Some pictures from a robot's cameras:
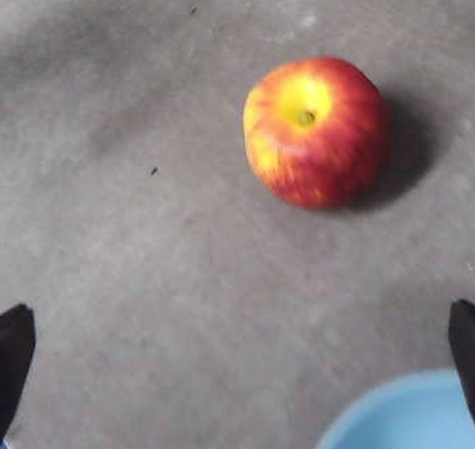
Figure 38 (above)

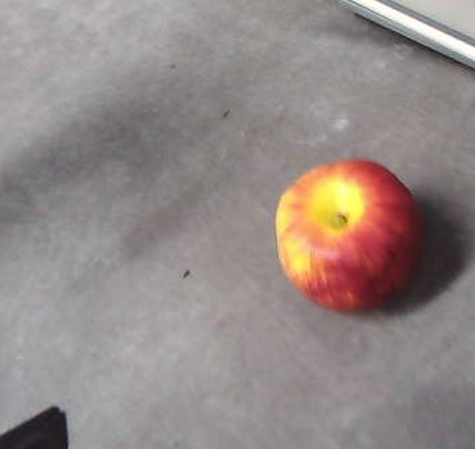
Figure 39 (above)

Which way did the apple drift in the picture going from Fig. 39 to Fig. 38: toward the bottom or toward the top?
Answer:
toward the top
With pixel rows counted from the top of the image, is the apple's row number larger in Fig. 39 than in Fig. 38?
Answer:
yes
